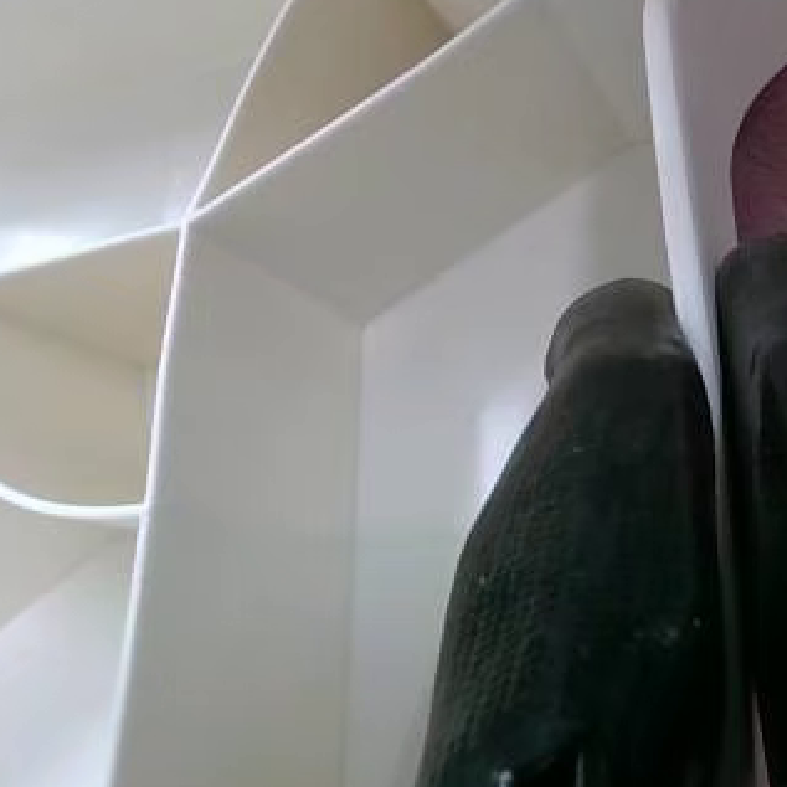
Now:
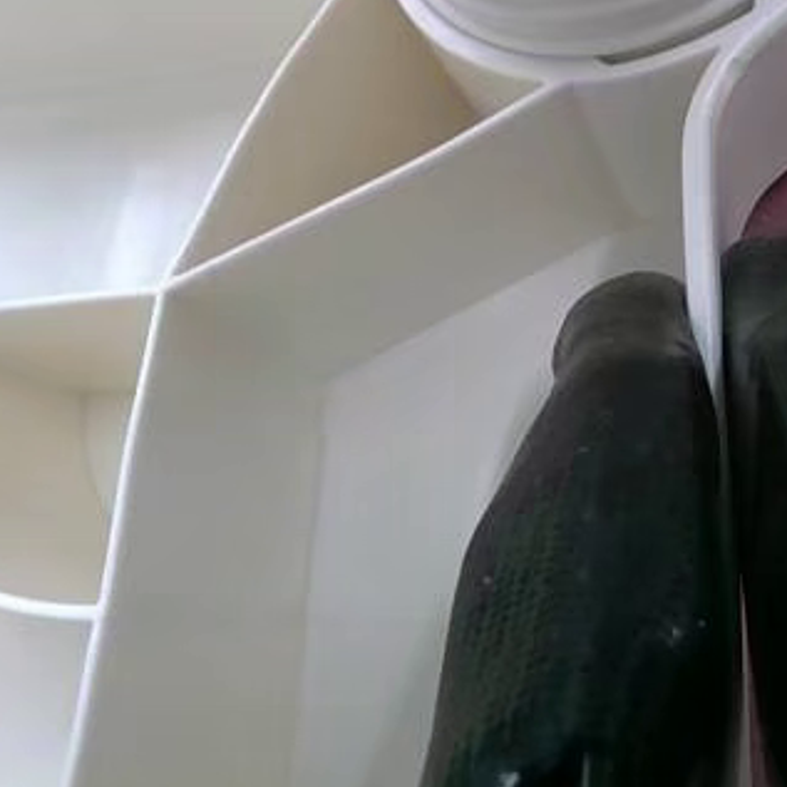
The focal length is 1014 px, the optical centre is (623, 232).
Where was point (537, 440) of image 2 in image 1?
on the gripper
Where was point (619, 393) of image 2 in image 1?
on the gripper
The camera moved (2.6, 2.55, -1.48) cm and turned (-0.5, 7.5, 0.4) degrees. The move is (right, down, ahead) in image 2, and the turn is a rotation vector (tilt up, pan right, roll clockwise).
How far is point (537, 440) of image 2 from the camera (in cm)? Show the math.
Match in image 1: it moves with the camera, so can't triangulate
Depth by eye ~ 7.0 cm
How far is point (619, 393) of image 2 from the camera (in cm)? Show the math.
Match in image 1: it moves with the camera, so can't triangulate
Depth by eye ~ 6.9 cm
